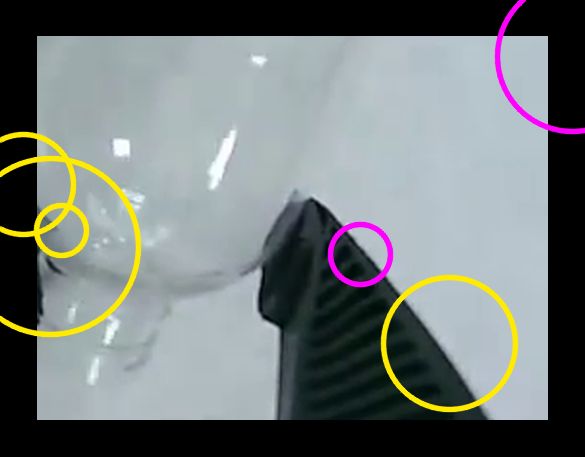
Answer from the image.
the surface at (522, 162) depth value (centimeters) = 19.1
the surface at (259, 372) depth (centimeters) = 20.5
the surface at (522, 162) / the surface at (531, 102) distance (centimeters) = 1.3
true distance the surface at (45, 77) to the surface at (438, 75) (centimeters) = 7.9
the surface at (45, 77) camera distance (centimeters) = 16.3
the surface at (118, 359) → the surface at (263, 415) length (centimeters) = 3.7
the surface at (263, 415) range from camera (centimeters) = 21.0
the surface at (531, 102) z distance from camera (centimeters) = 18.6
